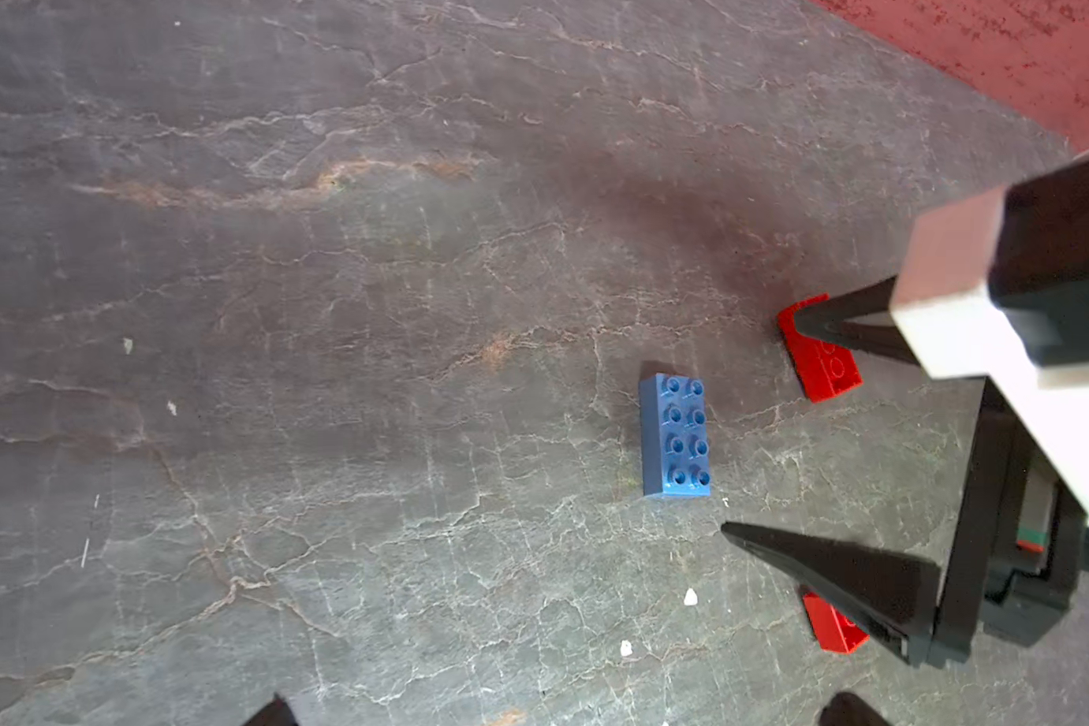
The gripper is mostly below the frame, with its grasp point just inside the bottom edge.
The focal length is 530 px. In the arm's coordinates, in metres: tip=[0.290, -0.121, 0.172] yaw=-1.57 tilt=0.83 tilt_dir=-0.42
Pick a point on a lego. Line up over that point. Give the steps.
Lego: pixel (675, 436)
Where the gripper would land: (413, 636)
Error right in the picture ≈ 0.130 m
Error up in the picture ≈ 0.094 m
Picture right, in the arm's axes = (cos(yaw), sin(yaw)) = (cos(-1.57), sin(-1.57)) = (0.001, -1.000)
Picture up, in the arm's axes = (-sin(yaw), cos(yaw)) = (1.000, 0.001)
Move = error right × picture right + error up × picture up = 0.130 × (0.001, -1.000) + 0.094 × (1.000, 0.001) = (0.094, -0.130) m
New position = tip + move = (0.290, -0.121) + (0.094, -0.130) = (0.384, -0.251) m
Length of the move = √(0.094² + (-0.130)²) = 0.160 m
Already lined up (within 0.02 m)? 0.160 ≥ 0.02, so no
